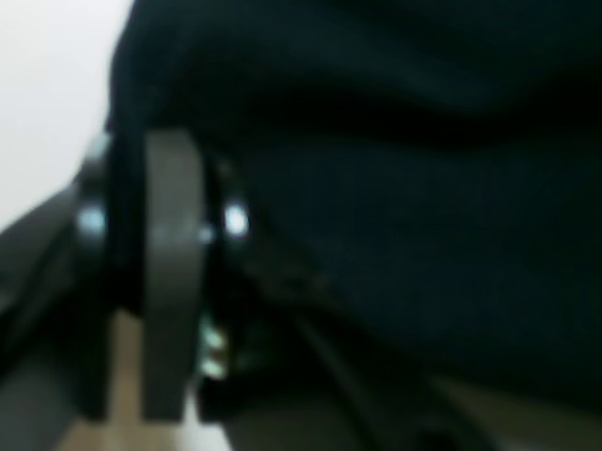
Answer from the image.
> Range to the spot at pixel (588, 45)?
Somewhere near 16.4 centimetres.
> What distance is there between the spot at pixel (358, 136) and the spot at pixel (362, 186)?
They're about 1.1 centimetres apart.
> What is the depth value of the spot at pixel (175, 9)?
Around 14.4 centimetres.
> The spot at pixel (458, 55) — depth?
It's about 15.8 centimetres away.
